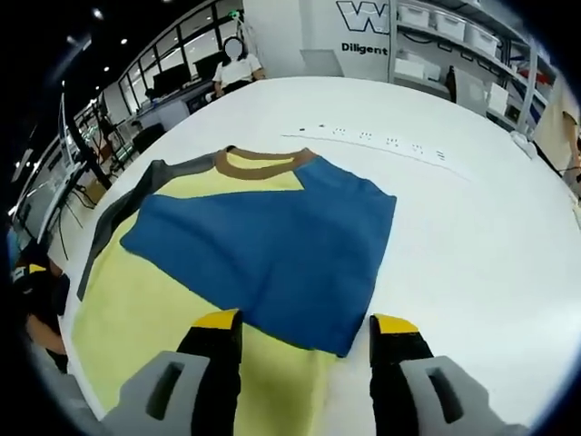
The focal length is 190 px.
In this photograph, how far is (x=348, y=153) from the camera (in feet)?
0.769

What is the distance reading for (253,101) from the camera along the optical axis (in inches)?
17.91

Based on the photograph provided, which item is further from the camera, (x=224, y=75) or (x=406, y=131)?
(x=224, y=75)

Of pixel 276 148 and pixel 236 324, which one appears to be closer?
pixel 236 324

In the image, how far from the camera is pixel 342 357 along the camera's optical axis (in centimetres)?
10.1

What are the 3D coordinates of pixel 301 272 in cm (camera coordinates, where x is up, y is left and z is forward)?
(-3.3, -0.1, 13.8)

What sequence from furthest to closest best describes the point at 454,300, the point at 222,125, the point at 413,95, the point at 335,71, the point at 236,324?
the point at 335,71 → the point at 413,95 → the point at 222,125 → the point at 454,300 → the point at 236,324

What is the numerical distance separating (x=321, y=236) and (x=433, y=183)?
0.162 meters

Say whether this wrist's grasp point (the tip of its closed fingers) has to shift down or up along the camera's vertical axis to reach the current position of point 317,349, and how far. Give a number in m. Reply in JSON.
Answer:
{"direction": "down", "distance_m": 0.023}

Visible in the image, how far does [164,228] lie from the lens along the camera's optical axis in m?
0.181

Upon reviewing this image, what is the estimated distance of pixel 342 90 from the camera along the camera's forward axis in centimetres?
45.4

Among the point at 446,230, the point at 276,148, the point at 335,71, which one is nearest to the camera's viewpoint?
the point at 446,230

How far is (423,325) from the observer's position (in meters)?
0.106

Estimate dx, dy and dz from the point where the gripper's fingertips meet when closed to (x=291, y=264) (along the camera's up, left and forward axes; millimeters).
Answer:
(27, 18, 14)

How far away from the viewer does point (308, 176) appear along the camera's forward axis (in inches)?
7.96

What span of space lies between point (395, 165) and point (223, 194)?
210mm

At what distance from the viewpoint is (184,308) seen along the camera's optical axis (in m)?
0.130

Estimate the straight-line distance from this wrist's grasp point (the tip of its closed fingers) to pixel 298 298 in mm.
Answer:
14

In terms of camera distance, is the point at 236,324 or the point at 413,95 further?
the point at 413,95

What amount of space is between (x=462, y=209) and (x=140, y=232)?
39.5 centimetres

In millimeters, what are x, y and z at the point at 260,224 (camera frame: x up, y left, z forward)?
(3, 36, 167)

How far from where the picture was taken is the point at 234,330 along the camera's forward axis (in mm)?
82

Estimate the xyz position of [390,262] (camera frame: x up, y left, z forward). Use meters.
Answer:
(-0.028, -0.072, 0.140)

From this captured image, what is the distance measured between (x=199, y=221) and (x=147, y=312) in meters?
0.110

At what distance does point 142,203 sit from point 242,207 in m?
0.187

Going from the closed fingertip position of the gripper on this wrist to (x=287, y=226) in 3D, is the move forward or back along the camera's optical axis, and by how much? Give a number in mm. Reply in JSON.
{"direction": "forward", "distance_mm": 36}

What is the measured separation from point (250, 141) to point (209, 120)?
0.815 ft
